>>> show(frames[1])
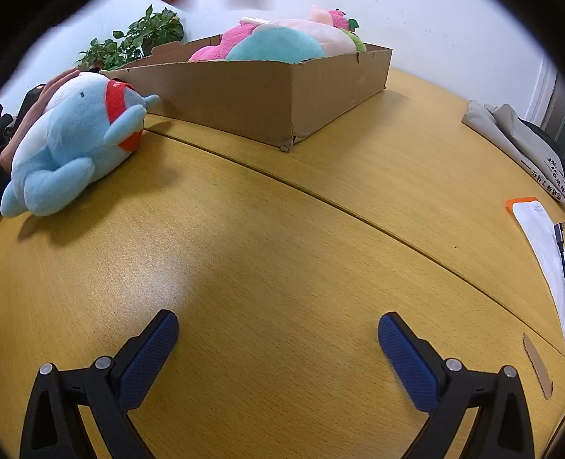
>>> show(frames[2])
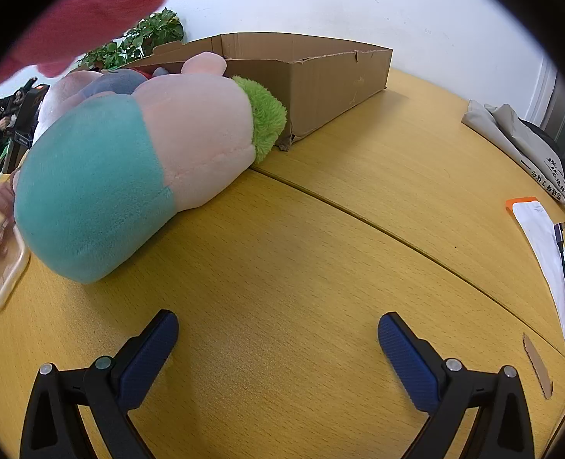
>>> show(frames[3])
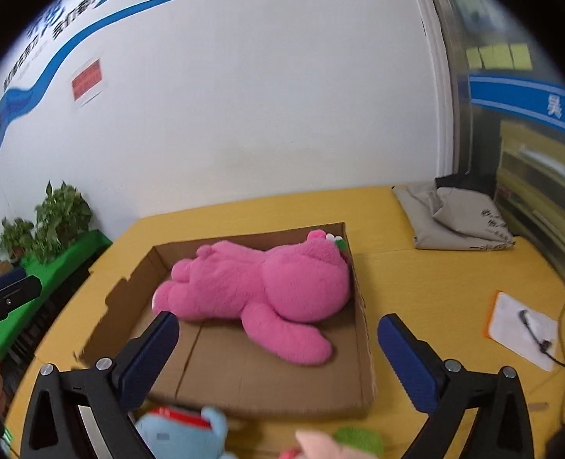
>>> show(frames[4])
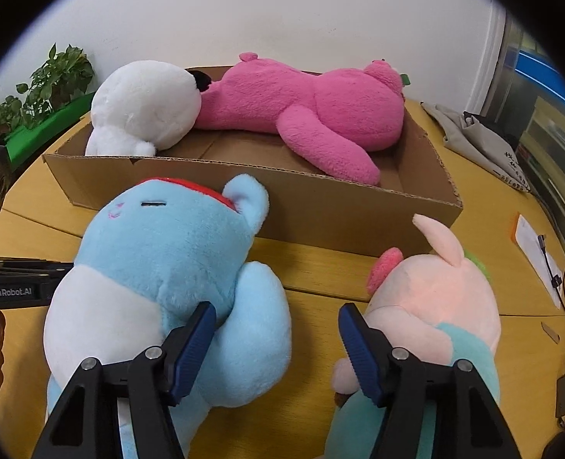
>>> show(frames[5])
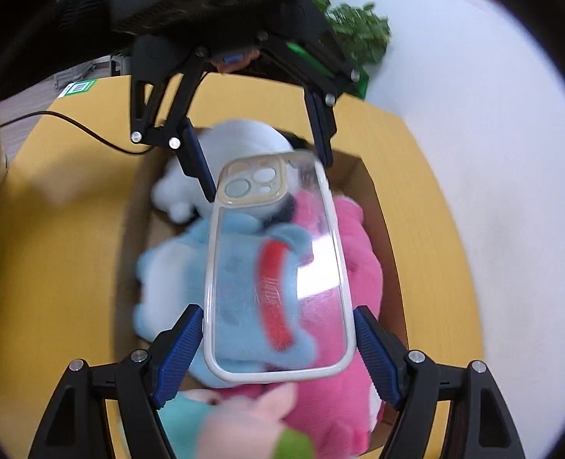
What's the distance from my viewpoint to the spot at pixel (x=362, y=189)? 455 millimetres
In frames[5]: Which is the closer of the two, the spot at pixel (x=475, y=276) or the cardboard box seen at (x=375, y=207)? The cardboard box seen at (x=375, y=207)
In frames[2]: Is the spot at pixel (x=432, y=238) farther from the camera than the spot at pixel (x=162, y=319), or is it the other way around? The spot at pixel (x=432, y=238)
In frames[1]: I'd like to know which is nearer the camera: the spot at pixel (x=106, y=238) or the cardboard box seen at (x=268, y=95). The spot at pixel (x=106, y=238)
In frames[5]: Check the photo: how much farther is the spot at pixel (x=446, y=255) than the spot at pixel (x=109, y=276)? 255 millimetres
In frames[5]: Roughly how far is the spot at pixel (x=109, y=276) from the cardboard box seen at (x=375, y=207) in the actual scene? 462 millimetres
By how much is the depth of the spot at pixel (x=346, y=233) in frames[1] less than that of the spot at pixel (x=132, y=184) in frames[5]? 202 millimetres
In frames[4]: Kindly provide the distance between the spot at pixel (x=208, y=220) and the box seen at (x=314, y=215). 88 millimetres
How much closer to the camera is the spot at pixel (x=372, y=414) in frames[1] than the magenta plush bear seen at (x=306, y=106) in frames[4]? 189 millimetres
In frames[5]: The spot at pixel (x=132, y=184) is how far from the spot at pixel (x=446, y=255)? 745 millimetres
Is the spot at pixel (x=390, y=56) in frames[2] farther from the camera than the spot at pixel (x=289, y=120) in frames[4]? Yes
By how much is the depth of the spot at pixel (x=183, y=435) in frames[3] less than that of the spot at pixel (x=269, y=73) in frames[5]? 856 millimetres
